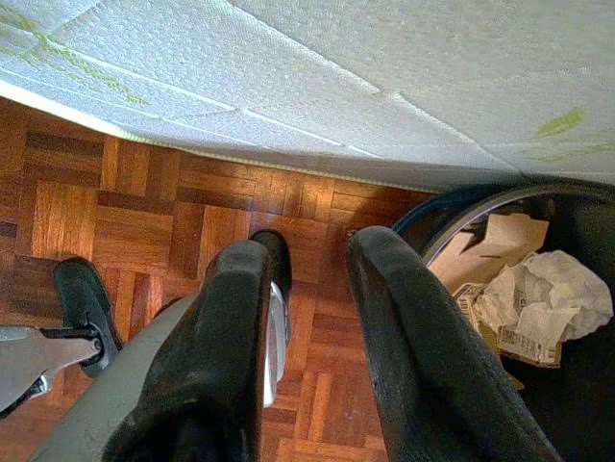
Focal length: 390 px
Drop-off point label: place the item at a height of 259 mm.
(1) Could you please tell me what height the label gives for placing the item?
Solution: The label gives a height of 259 mm.
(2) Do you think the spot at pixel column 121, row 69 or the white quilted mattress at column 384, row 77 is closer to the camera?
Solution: the white quilted mattress at column 384, row 77
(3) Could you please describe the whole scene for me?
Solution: The view looks down at a wooden parquet floor, with a pale quilted surface running across the top and two dark gripper fingers reaching in from the bottom. On the right is a dark, round container holding crumpled white paper and pieces of cardboard. On the left, parts of a grey and black object rest on the floor.
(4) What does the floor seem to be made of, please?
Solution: The floor seems to be made of wood, laid in a parquet pattern.
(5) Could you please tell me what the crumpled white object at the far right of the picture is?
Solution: A crumpled piece of paper or tissue
